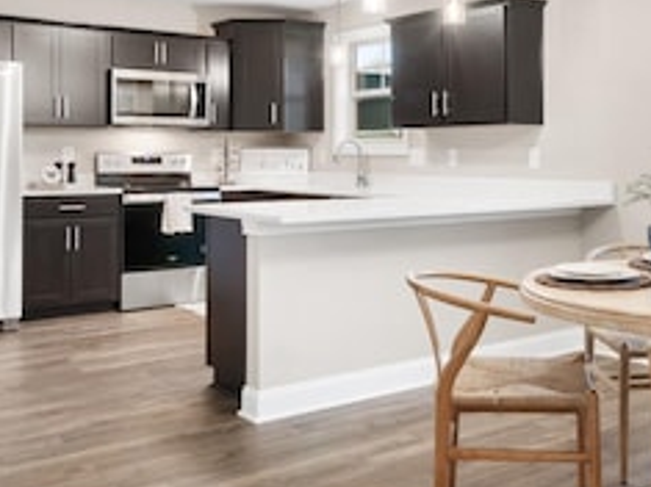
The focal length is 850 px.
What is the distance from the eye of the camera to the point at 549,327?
4.63 m

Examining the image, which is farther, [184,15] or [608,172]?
[184,15]

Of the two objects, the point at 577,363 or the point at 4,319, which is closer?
the point at 577,363

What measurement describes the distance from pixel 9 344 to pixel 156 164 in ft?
6.21

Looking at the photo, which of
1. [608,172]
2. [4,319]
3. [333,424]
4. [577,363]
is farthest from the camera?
[4,319]

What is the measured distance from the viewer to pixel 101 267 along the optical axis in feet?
20.2

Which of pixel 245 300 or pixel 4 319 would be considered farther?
pixel 4 319

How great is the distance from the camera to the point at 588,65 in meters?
4.54

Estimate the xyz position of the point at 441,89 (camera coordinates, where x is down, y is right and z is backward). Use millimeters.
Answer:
(-958, 734, -5164)

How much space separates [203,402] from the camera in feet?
12.9

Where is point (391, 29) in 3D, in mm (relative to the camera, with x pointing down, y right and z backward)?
(-1428, 455, -5542)

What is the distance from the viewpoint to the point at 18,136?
5671mm

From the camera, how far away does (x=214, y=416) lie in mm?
3733

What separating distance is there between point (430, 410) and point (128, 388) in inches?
57.3

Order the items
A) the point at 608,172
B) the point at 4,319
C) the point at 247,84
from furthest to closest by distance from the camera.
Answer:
the point at 247,84 > the point at 4,319 > the point at 608,172

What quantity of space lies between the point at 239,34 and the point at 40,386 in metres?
3.38

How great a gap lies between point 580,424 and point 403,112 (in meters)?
3.36

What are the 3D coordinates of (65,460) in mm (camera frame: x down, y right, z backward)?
(764, -897, -3286)

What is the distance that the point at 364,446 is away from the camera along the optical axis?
10.8 ft

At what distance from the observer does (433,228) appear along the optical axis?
414 cm

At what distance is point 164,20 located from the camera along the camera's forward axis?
6.81 meters

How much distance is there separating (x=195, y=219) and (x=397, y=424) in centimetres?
345

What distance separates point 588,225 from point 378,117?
2.22 m
